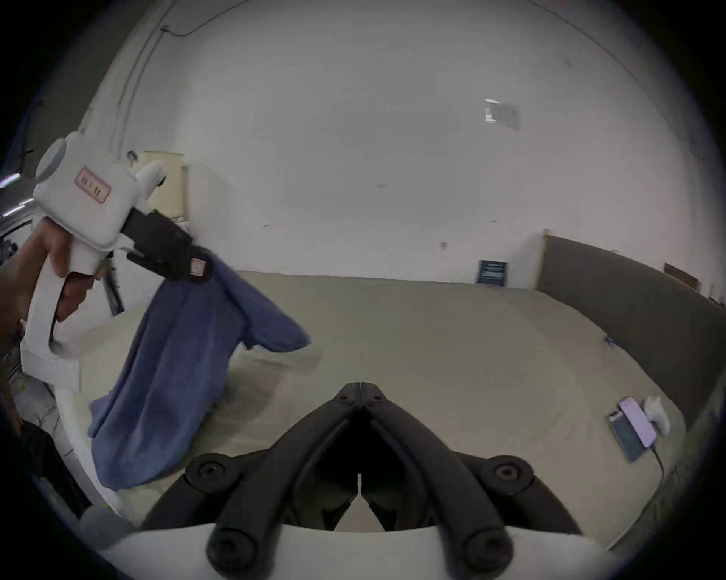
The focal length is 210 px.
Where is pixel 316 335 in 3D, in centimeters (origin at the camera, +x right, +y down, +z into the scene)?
(-12.3, 11.9, 55.3)

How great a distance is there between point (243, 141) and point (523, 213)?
1657 millimetres

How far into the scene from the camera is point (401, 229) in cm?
104.6

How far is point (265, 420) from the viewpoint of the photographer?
285mm

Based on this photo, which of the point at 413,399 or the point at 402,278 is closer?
the point at 413,399

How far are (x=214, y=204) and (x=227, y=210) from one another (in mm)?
126

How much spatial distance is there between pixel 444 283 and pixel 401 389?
79.8cm

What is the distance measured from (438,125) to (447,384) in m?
1.145

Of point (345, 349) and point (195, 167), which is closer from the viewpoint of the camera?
point (345, 349)

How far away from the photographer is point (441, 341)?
1.725 ft

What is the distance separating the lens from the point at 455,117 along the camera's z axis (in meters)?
0.808

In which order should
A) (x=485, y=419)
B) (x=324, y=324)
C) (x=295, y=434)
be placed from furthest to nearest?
(x=324, y=324)
(x=485, y=419)
(x=295, y=434)

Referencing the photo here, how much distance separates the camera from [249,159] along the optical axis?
966mm

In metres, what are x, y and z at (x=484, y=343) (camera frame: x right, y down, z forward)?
(0.324, 0.142, 0.505)

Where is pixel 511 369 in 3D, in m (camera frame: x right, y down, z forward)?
(0.339, 0.181, 0.393)

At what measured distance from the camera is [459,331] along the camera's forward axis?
0.571 meters

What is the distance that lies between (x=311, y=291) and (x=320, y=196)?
19.67 inches

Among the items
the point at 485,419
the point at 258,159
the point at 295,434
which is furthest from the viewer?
the point at 258,159

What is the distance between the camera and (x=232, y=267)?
1193mm

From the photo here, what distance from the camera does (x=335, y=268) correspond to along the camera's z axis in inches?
44.94

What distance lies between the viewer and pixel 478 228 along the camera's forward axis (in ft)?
3.293

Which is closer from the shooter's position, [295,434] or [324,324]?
[295,434]

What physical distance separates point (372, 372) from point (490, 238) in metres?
1.002
